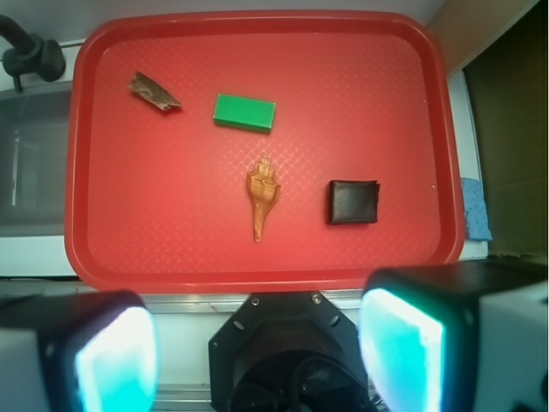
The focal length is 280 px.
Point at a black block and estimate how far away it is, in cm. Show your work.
Pixel: (353, 202)
Edge pixels: (328, 202), (377, 202)
Span in the image = 377 - 328 = 49 px
Physical span ≈ 4.7 cm
Depth = focal length · physical span / span in the image = 280 · 4.7 / 49 = 26.9 cm
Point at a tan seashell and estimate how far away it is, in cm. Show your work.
Pixel: (263, 197)
Edge pixels: (251, 200), (278, 196)
Span in the image = √((278 - 251)² + (200 - 196)²) = 27 px
Physical span ≈ 2.7 cm
Depth = focal length · physical span / span in the image = 280 · 2.7 / 27 = 28.0 cm
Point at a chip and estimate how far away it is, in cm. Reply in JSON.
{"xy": [155, 93], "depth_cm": 29.0}
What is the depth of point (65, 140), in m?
0.310
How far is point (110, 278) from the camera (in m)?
0.281
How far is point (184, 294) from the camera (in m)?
0.286
